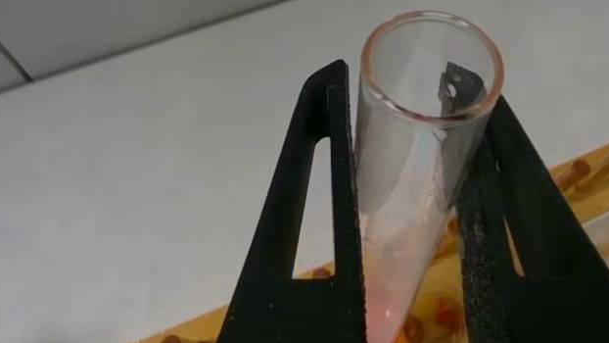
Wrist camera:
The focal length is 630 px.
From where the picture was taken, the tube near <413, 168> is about 4.1 inches away.
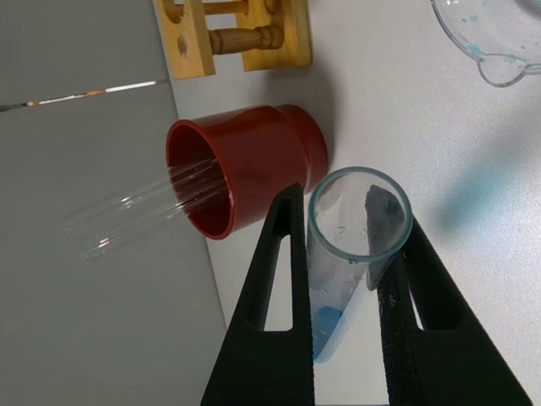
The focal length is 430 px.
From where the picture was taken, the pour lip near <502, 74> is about 6.4 inches away.
